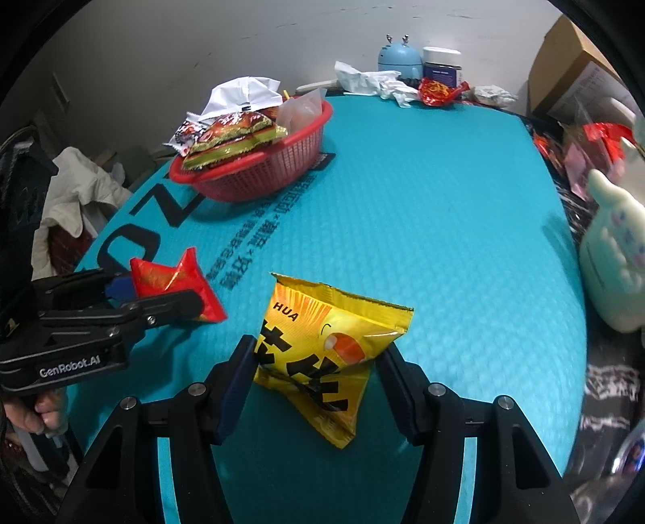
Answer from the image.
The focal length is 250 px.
1. Camera distance of the red basket @ (258, 177)?
(A) 5.9cm (B) 19.0cm (C) 3.3cm (D) 10.6cm
(B)
2. Work out whether point (337, 411) or the teal table @ (423, 210) is the more distant one.
(A) point (337, 411) (B) the teal table @ (423, 210)
(B)
3. Given 6cm, is the yellow packet @ (331, 347) nearer the camera than that?
(A) No (B) Yes
(A)
4. Distance, the teal table @ (423, 210) to the yellow packet @ (331, 347)?
(A) 26.6cm (B) 37.4cm (C) 18.9cm (D) 13.4cm
(D)
5. What's the z-distance of point (241, 348) from the camera?
(A) 10.0cm (B) 5.4cm (C) 2.9cm
(A)
6. Which has the larger distance to the camera, point (178, 84) or point (364, 353)?
(A) point (364, 353) (B) point (178, 84)
(B)
